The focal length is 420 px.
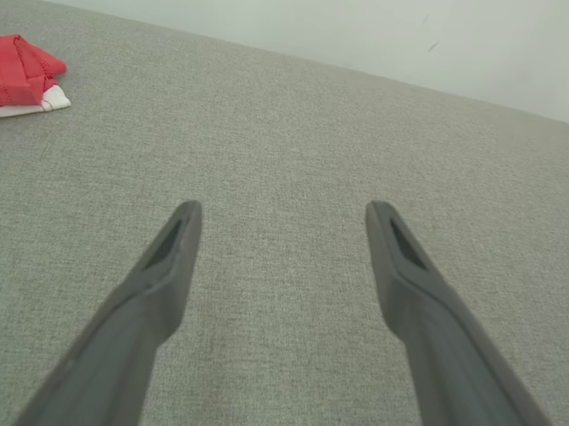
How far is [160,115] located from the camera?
0.281 metres

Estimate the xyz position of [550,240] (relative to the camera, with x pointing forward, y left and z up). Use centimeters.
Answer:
(31.5, -20.0, -2.0)

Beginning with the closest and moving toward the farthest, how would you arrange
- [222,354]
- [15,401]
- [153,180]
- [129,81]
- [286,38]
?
[15,401] < [222,354] < [153,180] < [129,81] < [286,38]

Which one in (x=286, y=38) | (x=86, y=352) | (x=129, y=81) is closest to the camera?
(x=86, y=352)

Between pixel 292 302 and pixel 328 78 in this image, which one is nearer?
pixel 292 302

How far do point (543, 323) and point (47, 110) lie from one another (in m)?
0.338

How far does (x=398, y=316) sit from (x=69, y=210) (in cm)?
18.8

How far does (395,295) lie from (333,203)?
0.187 m

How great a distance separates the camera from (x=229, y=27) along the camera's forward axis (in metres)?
0.550

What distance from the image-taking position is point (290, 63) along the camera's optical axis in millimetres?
411

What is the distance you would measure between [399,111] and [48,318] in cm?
33.3

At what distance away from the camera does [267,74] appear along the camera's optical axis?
37.2cm

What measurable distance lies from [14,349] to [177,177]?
11.8 centimetres

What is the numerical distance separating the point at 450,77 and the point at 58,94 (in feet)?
1.890

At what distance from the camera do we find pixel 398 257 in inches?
3.34

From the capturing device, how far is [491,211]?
0.314m

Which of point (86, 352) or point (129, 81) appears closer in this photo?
point (86, 352)

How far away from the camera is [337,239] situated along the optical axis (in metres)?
0.251

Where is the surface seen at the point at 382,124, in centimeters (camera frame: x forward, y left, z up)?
(35.7, -8.4, 7.8)

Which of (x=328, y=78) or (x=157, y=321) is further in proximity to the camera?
(x=328, y=78)

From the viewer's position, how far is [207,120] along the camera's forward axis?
0.290m

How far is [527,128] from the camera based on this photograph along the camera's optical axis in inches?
18.26

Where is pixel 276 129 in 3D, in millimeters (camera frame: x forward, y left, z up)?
(305, 7, 63)
